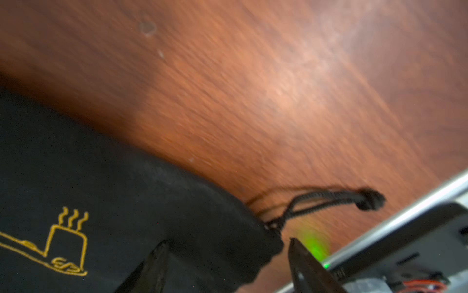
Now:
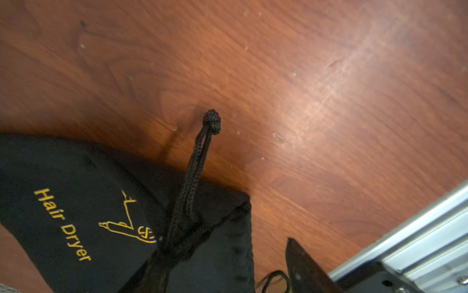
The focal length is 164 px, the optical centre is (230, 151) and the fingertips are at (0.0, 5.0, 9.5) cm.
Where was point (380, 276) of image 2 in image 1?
[459, 221]
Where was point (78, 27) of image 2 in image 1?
out of view
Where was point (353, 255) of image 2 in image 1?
[422, 194]
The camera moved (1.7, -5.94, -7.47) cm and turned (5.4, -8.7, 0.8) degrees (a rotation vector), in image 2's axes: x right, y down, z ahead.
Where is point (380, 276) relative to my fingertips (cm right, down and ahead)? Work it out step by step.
Same point in image 1: (459, 221)
Lens distortion: small
With the camera's turn undone = (459, 221) rotated by (-5.4, 8.7, -0.8) degrees = (573, 260)
Shift in x = 573 - 380 = 193 px
Pixels from centre = 573 - 230 = 343 px
Depth = (focal length × move right - pixels from centre × move ahead) / shift = (164 × 1.7 - 343 × (-7.47)) / 193 = (278.8 - (-2562.21)) / 193 = 2841.01 / 193 = 14.7 cm
Right of the camera ≈ 13.5 cm
Down from the camera ≈ 10.5 cm
Offset = (right, down, depth) - fingertips = (13.5, 10.5, 14.7) - (0.0, 5.0, 9.5) = (13.5, 5.5, 5.2) cm
Between the fingers? no
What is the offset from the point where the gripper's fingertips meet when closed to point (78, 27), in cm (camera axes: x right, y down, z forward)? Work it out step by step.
Same point in image 1: out of view, so can't triangulate
Depth ≈ 10.0 cm
Right of the camera ≈ -9.2 cm
Down from the camera ≈ -7.0 cm
Offset = (right, down, depth) - fingertips = (-9.2, -7.0, 10.0) - (0.0, 5.0, 9.5) = (-9.2, -12.0, 0.5) cm
Between the fingers? no
